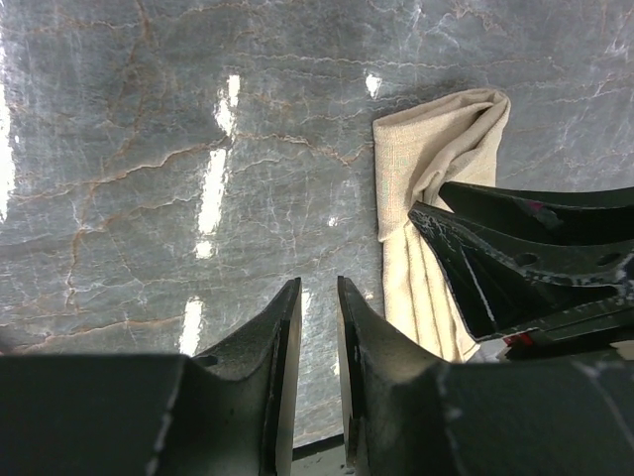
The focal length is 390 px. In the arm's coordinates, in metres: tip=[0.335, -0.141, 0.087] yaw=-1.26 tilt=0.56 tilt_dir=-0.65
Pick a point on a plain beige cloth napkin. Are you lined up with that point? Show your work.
Plain beige cloth napkin: pixel (443, 139)
Spot straight below the gripper: (252, 203)
Error right in the image ~ 0.114 m
Error up in the image ~ 0.022 m
Image right, in the arm's axes = (cos(yaw), sin(yaw)) = (cos(-1.26), sin(-1.26)) = (0.306, -0.952)
Image up, in the arm's axes = (-sin(yaw), cos(yaw)) = (0.952, 0.306)
Move = error right * image right + error up * image up = 0.114 * (0.306, -0.952) + 0.022 * (0.952, 0.306) = (0.056, -0.102) m
Target = tip + move = (0.335, -0.141) + (0.056, -0.102) = (0.391, -0.243) m
Distance to move = sqrt(0.056**2 + (-0.102)**2) = 0.116 m
Lined up (within 0.02 m)? 0.116 >= 0.02, so no
